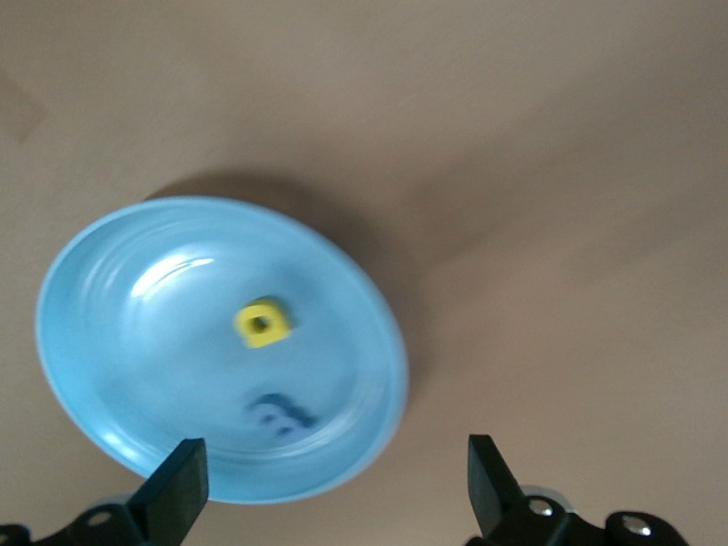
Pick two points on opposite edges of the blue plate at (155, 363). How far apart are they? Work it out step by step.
True span ≈ 19.6 cm
Edges: (43, 288), (403, 408)
Span in pixels = √((403 − 43)² + (408 − 288)²) = 379 px
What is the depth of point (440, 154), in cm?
20.7
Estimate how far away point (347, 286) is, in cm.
22.5
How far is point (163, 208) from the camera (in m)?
0.206
